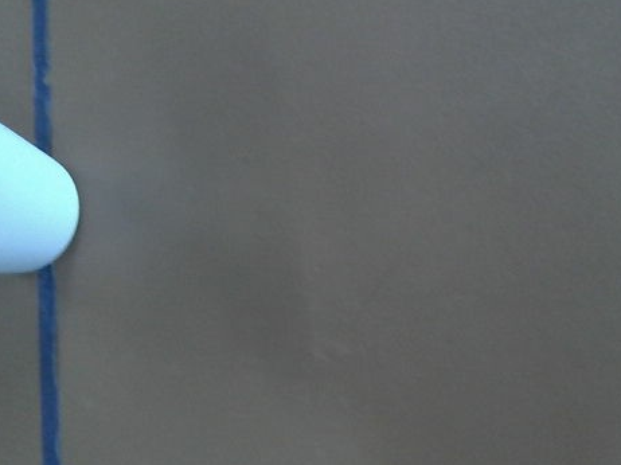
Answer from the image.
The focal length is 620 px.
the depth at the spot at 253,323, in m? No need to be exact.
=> 0.27 m.
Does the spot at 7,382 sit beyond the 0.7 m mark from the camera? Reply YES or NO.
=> NO.
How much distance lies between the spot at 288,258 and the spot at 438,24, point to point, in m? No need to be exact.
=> 0.12 m.
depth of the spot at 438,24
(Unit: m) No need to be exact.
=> 0.27 m.
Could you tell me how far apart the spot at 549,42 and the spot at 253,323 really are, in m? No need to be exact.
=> 0.17 m.
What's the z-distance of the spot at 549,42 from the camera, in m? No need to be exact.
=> 0.26 m.
